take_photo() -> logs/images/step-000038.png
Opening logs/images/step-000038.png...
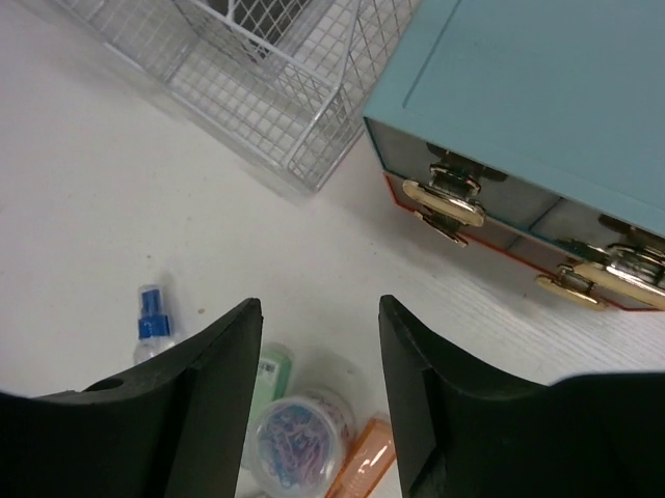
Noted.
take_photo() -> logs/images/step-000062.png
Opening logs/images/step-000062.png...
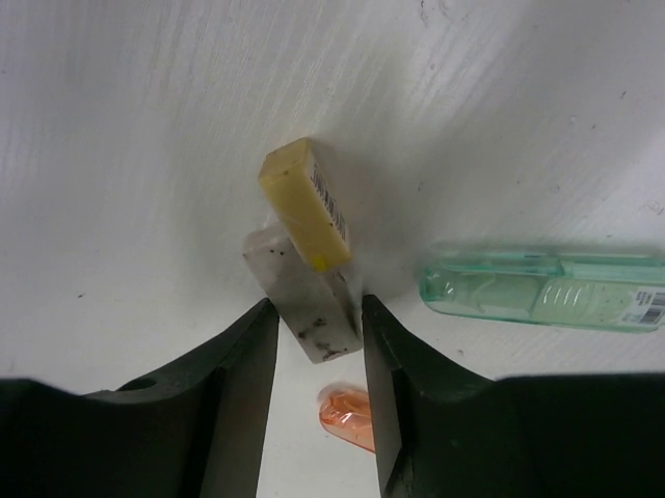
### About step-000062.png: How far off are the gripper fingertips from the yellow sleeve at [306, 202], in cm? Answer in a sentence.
The yellow sleeve at [306, 202] sits 5.4 cm from the gripper's fingertips.

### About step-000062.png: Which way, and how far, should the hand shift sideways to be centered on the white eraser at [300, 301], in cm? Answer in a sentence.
The TCP must translate sideways to align with the white eraser at [300, 301], by 0.6 cm to the left.

